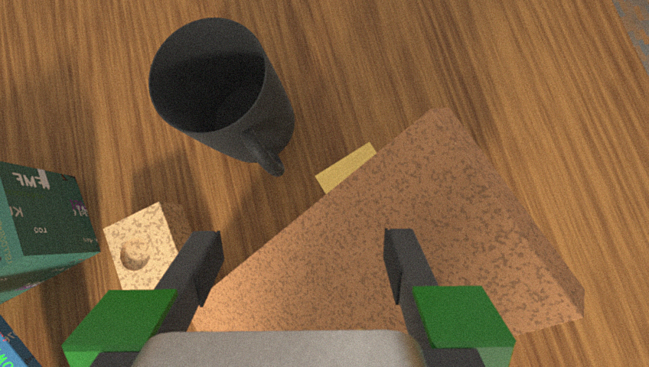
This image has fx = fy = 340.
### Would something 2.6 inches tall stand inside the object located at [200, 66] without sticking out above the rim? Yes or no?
Yes.

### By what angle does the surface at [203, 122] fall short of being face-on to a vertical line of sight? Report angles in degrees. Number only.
87

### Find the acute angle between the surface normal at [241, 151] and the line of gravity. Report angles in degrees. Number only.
88

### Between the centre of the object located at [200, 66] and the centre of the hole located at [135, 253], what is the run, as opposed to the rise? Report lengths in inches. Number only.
5.8

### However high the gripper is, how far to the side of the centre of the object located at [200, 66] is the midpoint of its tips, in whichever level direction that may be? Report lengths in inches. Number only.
5.3

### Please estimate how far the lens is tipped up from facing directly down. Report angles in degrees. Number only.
11

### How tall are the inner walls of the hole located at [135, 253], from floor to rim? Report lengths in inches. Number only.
0.2

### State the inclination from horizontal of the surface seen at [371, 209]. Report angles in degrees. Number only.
36

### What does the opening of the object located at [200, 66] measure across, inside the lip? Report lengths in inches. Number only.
3.2

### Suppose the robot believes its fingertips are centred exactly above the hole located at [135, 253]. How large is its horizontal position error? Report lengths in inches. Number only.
6.5

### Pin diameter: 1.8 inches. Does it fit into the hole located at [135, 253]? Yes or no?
No.

